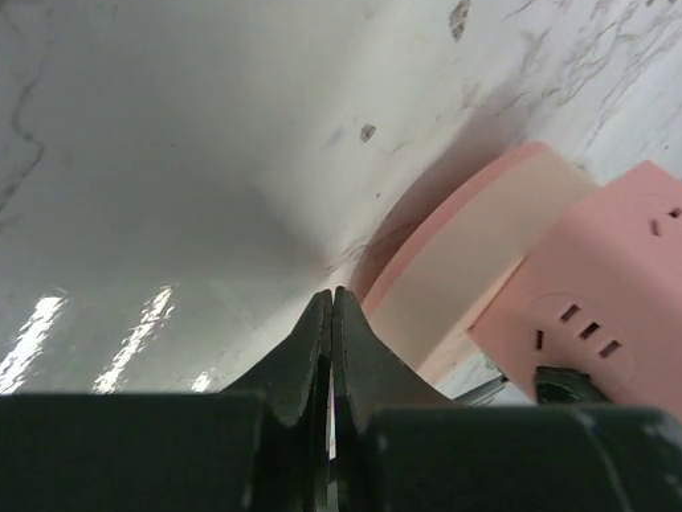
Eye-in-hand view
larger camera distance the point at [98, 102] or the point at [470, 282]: The point at [470, 282]
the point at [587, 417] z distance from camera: 3.4 cm
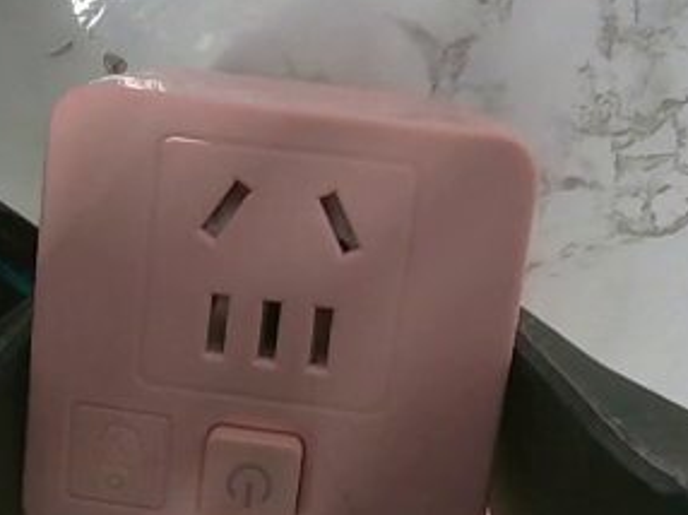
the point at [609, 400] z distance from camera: 10.1 cm
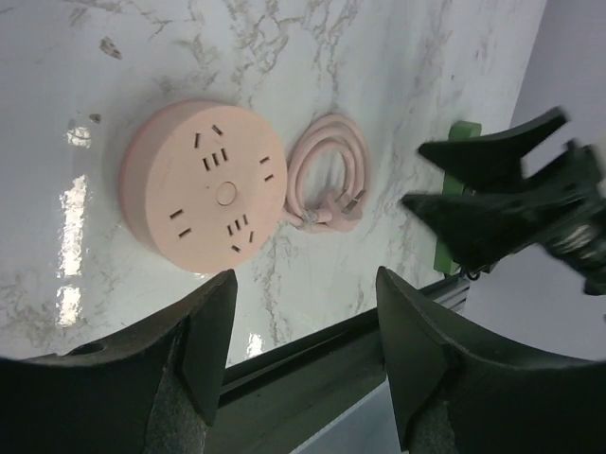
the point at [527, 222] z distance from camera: 25.3 cm
